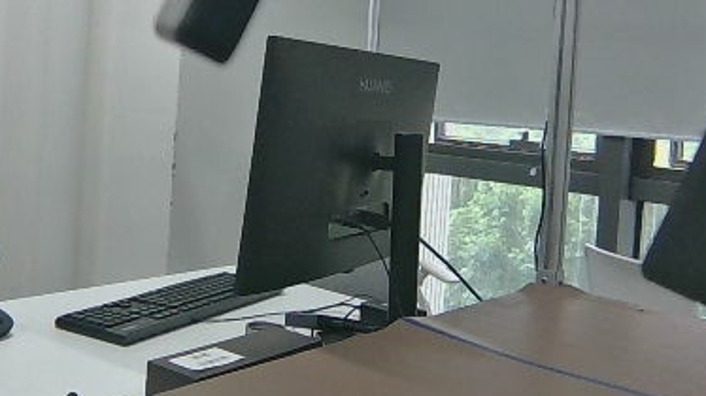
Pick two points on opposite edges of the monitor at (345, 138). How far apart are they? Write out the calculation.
Real span ≈ 31.4 cm
Opposite edges: (327, 275), (357, 51)
Apparent span = √((357 − 327)² + (275 − 51)²) = 226 px
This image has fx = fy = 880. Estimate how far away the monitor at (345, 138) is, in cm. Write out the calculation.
Depth = focal length × real span / apparent span = 880 × 31.4 / 226 = 122.3 cm
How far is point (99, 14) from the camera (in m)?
2.593
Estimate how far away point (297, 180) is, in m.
1.119
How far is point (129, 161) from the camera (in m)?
2.518
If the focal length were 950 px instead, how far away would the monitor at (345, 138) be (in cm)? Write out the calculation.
Depth = focal length × real span / apparent span = 950 × 31.4 / 226 = 132.0 cm
